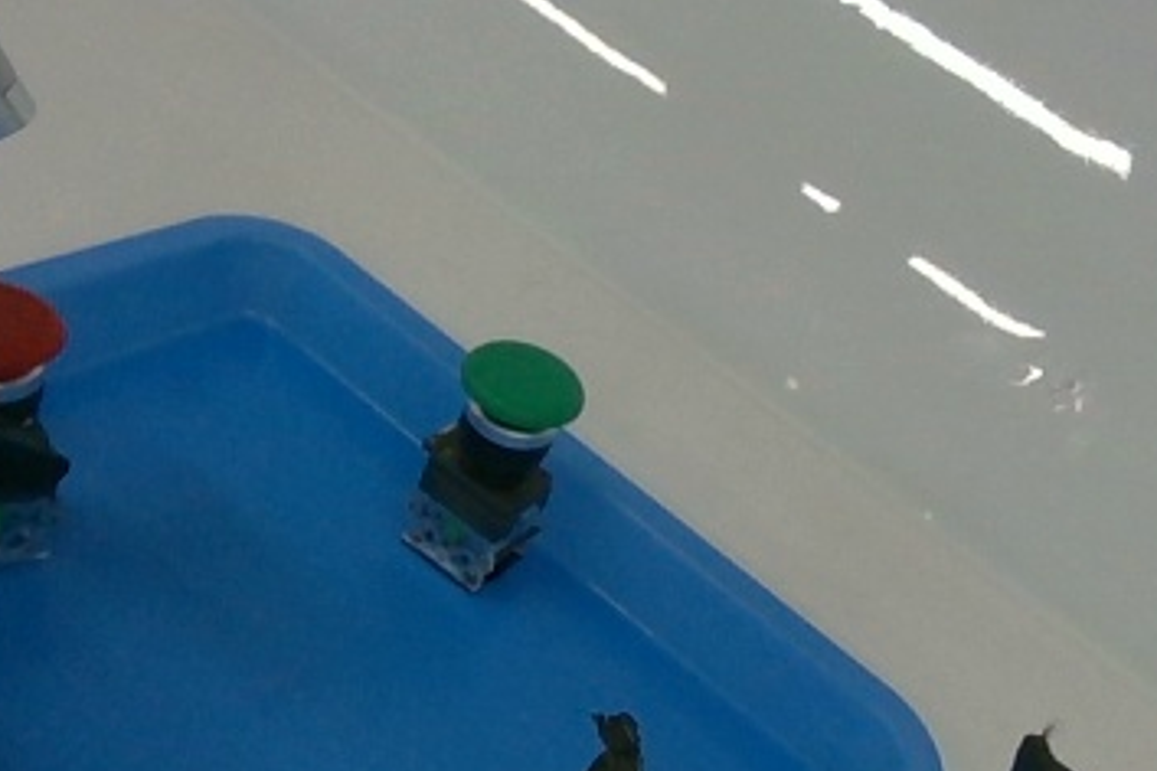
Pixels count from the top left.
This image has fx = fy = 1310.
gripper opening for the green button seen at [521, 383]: 3.7 centimetres.
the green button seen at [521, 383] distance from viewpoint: 38.9 centimetres.
